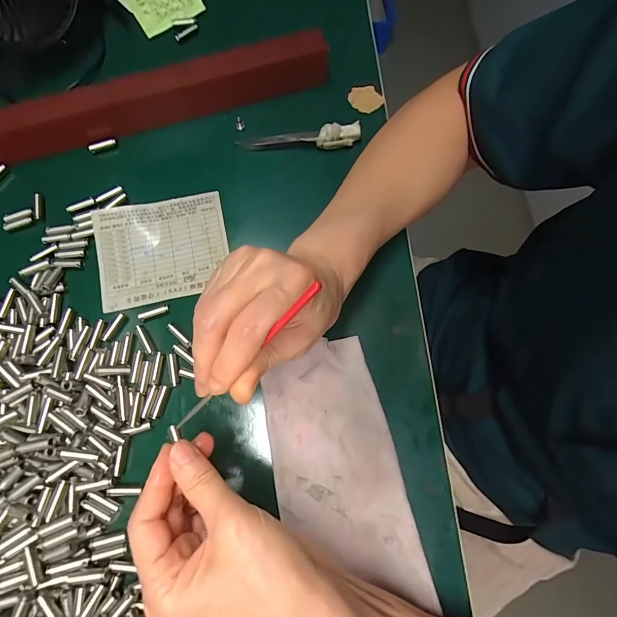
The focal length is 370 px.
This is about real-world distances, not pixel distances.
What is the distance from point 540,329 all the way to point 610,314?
0.056 metres

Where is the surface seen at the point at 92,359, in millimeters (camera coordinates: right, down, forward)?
(-166, 39, 266)

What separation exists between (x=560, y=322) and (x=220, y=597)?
24.5cm

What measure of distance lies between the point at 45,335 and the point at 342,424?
23.9 centimetres

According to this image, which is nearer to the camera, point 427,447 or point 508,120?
point 508,120

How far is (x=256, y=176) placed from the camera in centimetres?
36.4

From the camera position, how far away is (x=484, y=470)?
403 millimetres

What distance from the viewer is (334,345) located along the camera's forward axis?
0.282m

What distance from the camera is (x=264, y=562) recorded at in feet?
0.554

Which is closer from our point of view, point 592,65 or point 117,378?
point 592,65

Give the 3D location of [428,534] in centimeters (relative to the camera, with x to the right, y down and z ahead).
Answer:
(7.7, 15.1, 25.5)

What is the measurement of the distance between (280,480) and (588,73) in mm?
295

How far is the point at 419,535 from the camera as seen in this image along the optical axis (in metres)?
0.252

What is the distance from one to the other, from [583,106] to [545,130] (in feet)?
0.067

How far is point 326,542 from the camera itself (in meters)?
0.251

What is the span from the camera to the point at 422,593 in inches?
9.68

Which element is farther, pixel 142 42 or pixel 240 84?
pixel 142 42

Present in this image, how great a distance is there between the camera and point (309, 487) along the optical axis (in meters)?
0.258

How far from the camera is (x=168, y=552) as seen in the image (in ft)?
0.572

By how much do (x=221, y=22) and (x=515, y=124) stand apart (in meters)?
0.403

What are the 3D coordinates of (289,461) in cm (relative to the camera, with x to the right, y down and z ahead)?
(-1.5, 10.8, 26.2)

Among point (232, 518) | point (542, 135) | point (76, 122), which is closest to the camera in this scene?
point (232, 518)

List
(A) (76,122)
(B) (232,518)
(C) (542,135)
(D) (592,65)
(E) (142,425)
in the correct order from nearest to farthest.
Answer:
(B) (232,518) → (D) (592,65) → (C) (542,135) → (E) (142,425) → (A) (76,122)
